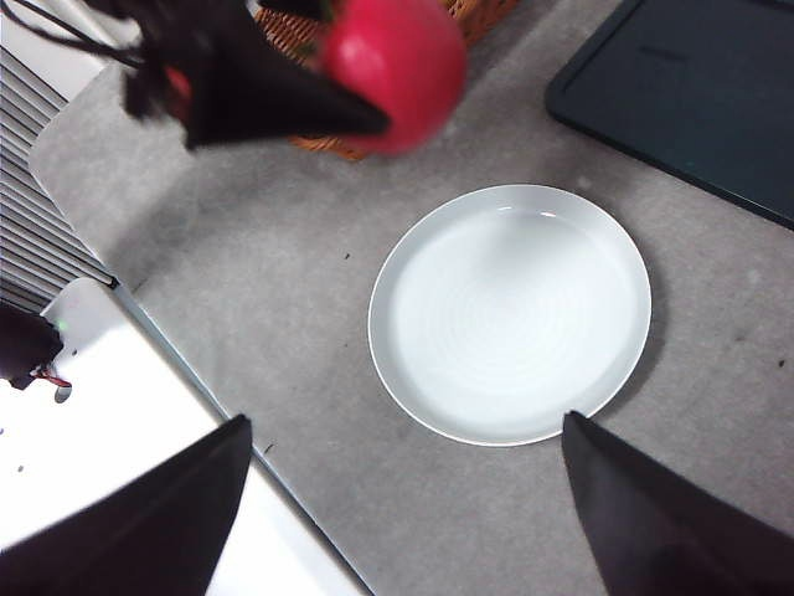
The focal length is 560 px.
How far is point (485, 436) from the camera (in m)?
0.345
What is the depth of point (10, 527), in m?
0.459
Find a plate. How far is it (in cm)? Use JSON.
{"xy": [510, 312], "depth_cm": 37.9}
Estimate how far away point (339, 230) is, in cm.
46.5
